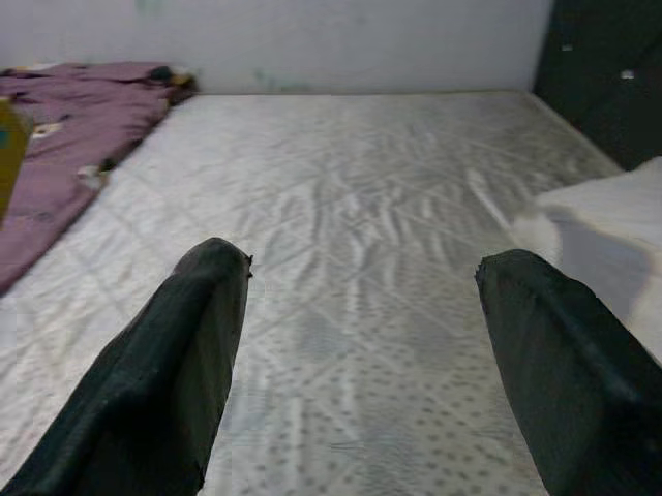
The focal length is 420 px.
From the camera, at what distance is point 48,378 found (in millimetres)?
505

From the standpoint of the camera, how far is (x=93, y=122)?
106.6 cm

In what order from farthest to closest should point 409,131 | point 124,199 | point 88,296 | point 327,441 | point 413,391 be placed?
point 409,131
point 124,199
point 88,296
point 413,391
point 327,441

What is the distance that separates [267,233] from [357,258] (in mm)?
169

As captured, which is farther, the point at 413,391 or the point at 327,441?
the point at 413,391

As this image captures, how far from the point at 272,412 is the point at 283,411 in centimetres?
1.3

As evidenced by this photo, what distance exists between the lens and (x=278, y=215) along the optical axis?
2.565ft

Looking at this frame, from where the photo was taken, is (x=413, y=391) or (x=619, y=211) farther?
(x=619, y=211)

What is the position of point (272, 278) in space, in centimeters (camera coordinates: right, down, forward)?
(-9.0, 5.3, 64.3)

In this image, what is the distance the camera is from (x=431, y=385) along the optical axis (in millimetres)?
492

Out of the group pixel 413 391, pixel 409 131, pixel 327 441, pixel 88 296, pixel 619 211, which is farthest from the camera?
pixel 409 131

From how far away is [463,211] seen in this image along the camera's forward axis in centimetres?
79.0

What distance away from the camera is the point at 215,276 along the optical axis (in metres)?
0.079

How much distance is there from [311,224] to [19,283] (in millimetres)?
468

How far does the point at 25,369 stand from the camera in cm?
51.8

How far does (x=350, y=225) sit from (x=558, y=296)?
683 mm

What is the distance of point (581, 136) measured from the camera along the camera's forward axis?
102.5cm

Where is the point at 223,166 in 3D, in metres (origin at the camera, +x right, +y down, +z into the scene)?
(-0.241, -0.172, 0.941)

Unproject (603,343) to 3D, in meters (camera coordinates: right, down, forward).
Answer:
(0.041, 0.015, 0.064)

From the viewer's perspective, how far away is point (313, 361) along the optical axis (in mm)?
520

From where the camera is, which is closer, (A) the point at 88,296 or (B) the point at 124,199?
(A) the point at 88,296

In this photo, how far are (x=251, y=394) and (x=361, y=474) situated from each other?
151 mm

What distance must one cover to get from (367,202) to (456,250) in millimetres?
203
